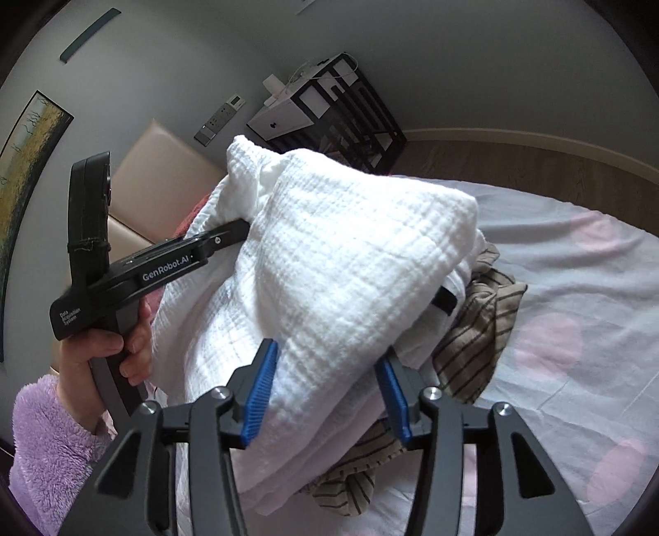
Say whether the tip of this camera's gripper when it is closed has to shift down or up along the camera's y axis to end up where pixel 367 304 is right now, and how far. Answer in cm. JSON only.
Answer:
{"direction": "up", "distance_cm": 2.5}

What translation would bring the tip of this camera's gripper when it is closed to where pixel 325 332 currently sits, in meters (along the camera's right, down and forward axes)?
(-0.002, -0.012, -0.019)

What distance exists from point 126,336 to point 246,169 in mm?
164

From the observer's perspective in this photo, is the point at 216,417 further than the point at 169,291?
No

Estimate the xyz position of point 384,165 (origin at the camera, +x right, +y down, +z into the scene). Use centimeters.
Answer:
(29.5, -56.2, 116.1)

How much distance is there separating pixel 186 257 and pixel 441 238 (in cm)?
14.8

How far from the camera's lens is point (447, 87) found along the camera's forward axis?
29.12 inches

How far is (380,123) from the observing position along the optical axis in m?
1.090

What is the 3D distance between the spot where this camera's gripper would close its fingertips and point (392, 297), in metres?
0.047

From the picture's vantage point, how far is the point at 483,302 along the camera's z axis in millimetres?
157

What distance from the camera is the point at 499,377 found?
0.602 feet

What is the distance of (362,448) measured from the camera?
0.167 meters

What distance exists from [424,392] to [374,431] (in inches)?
5.25

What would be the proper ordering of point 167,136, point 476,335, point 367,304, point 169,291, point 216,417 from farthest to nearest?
point 167,136
point 169,291
point 476,335
point 367,304
point 216,417

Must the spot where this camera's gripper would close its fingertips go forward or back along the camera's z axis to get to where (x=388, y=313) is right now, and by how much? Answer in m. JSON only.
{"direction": "back", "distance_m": 0.027}

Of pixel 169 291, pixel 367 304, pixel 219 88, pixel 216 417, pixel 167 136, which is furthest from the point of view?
pixel 219 88

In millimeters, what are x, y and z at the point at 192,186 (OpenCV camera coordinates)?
(-632, -423, 1015)

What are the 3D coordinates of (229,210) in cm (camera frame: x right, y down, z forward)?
(-8.2, -5.6, 19.8)

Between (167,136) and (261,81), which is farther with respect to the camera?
(261,81)

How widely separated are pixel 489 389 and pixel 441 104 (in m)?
1.159

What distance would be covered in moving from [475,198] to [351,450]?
324mm

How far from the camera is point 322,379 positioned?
10.6 centimetres

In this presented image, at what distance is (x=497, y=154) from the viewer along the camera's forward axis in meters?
0.797

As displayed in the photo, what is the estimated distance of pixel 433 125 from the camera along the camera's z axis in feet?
3.278

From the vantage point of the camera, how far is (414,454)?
196 mm

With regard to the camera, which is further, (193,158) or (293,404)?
(193,158)

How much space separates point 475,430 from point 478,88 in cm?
113.3
